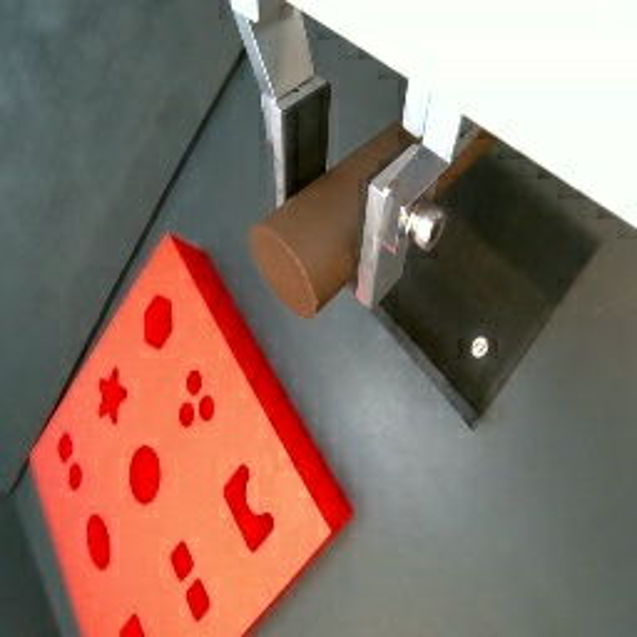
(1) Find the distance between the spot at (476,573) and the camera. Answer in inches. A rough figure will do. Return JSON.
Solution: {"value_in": 10}
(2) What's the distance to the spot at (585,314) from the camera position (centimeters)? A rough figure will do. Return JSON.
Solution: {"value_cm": 25}
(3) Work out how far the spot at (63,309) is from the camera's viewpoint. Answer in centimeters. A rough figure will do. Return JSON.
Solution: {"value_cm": 42}
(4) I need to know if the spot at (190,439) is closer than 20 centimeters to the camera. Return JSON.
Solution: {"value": false}
